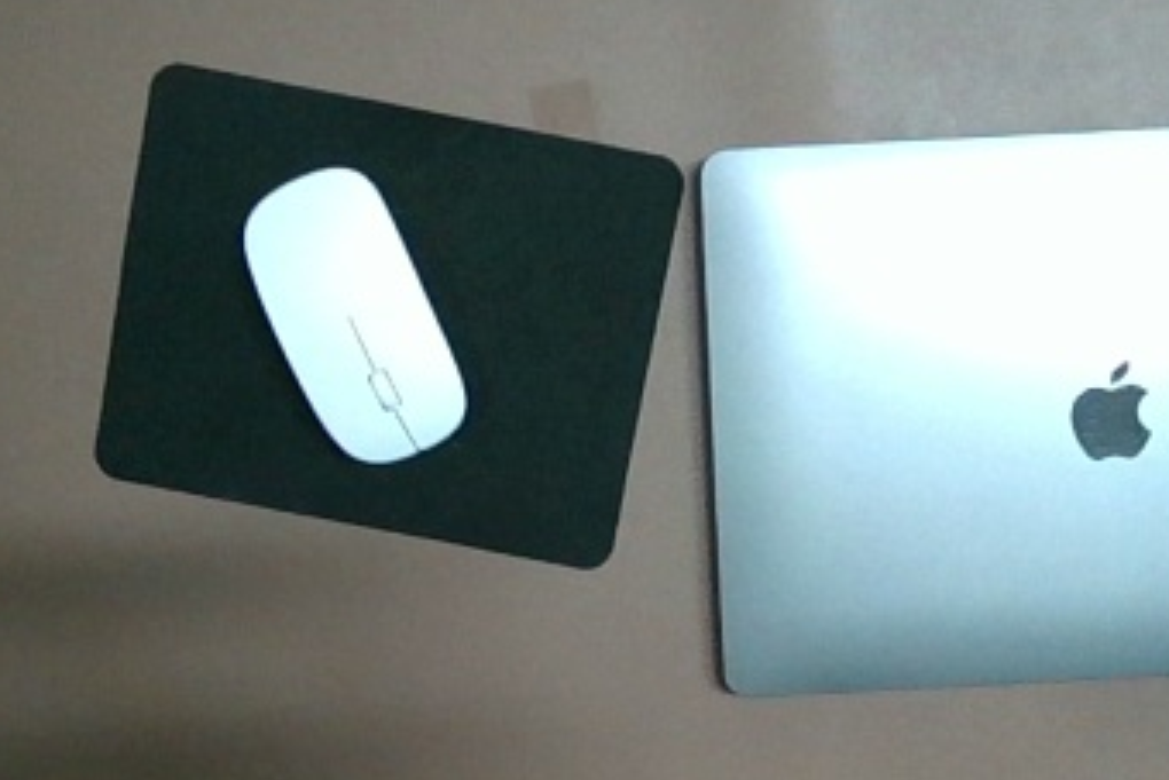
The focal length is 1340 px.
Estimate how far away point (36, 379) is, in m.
0.518
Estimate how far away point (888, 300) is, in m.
0.504
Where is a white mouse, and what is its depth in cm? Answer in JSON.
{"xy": [345, 300], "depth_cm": 49.3}
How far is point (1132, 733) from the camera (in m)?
0.532
